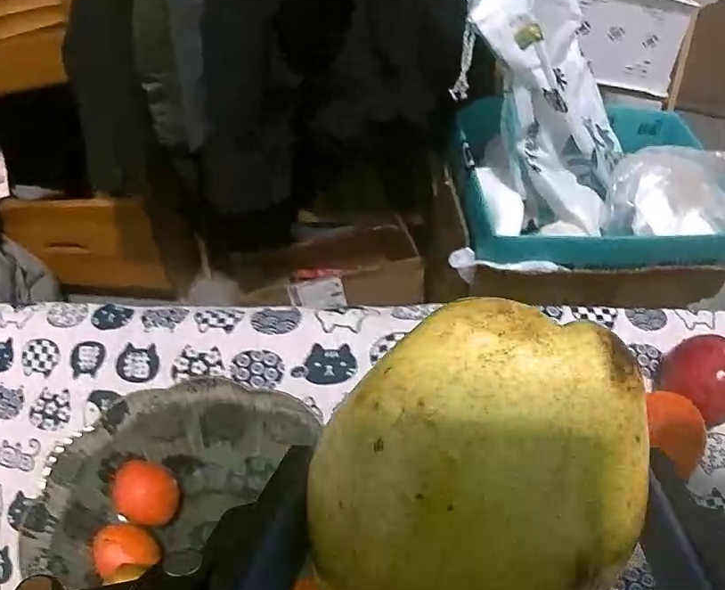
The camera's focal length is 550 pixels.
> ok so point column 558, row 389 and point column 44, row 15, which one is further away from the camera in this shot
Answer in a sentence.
Point column 44, row 15 is further.
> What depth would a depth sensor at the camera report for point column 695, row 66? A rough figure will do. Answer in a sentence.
Point column 695, row 66 sits about 139 centimetres away.
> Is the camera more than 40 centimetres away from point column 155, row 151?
Yes.
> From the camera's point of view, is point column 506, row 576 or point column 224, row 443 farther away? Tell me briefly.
Point column 224, row 443, I'd say.
